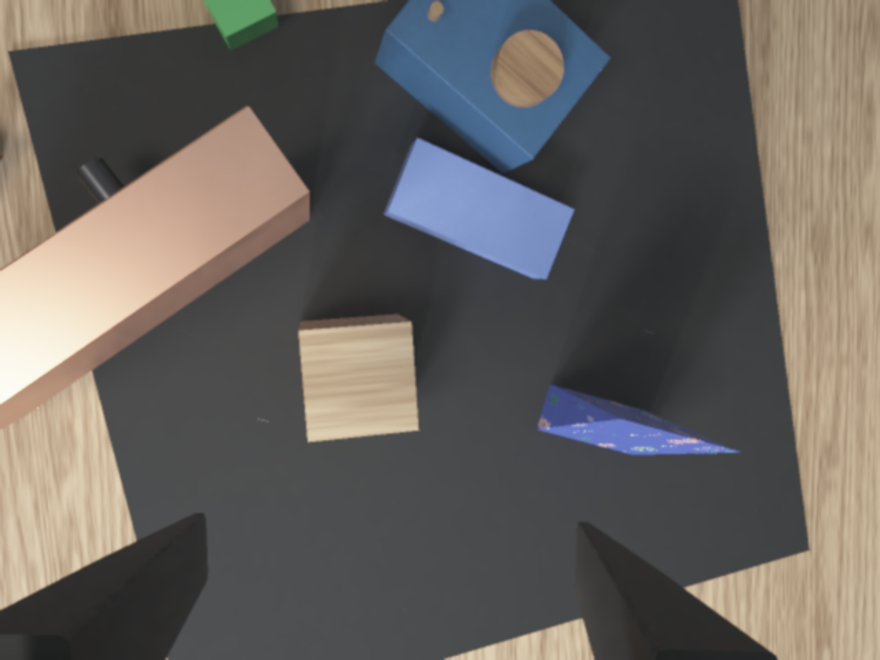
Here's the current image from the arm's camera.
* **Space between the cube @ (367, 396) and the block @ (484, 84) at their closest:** 7 centimeters
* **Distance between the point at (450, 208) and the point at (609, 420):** 10 centimeters
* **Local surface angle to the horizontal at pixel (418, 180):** 0 degrees
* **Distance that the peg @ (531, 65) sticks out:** 1 centimeter
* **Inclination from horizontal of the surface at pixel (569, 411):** 90 degrees
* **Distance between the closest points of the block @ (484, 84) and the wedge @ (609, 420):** 9 centimeters
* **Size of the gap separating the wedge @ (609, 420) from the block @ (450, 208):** 5 centimeters
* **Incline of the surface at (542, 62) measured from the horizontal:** 0 degrees
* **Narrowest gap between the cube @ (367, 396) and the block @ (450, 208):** 4 centimeters
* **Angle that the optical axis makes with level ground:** 78 degrees
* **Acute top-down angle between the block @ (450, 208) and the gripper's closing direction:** 21 degrees
